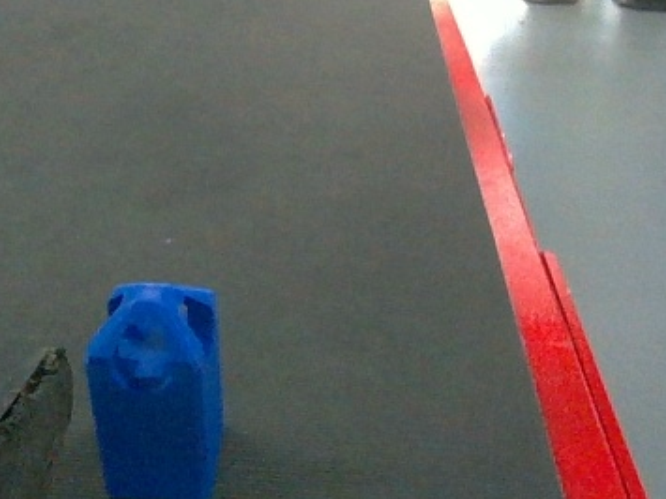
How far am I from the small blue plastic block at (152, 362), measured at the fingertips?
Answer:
Roughly 20.6 centimeters.
